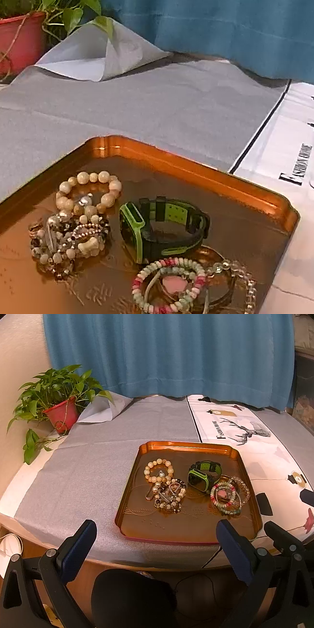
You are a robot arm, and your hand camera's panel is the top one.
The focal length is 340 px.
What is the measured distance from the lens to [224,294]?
242 millimetres

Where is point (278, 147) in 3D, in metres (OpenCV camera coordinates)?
(0.167, -0.018, 0.462)

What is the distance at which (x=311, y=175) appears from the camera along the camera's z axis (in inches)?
15.93

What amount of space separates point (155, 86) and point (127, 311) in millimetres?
482

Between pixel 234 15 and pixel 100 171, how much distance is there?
51.4 centimetres

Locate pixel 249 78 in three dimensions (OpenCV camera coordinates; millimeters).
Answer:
(198, -183, 736)

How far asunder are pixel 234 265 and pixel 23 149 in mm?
311

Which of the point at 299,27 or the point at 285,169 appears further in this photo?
the point at 299,27

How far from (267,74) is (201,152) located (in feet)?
1.12

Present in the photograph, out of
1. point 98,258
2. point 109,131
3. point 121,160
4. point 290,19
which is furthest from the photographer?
point 290,19

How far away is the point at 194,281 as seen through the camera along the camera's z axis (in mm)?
234

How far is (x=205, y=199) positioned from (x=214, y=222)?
3.6 centimetres

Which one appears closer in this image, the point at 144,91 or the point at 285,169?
the point at 285,169

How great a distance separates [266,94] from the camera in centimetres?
65.7

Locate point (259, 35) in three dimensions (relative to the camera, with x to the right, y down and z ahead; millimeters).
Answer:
(198, -261, 662)

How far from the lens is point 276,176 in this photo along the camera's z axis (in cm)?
39.4

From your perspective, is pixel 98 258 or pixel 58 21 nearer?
pixel 98 258

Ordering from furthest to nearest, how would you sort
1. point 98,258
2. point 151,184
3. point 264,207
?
point 151,184, point 264,207, point 98,258

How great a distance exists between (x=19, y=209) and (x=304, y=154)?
1.213 ft

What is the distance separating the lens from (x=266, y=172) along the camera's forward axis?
1.318ft

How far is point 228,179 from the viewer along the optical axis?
1.187 ft

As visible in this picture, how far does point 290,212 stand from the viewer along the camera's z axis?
31.9 cm

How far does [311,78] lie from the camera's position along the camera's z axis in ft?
2.25
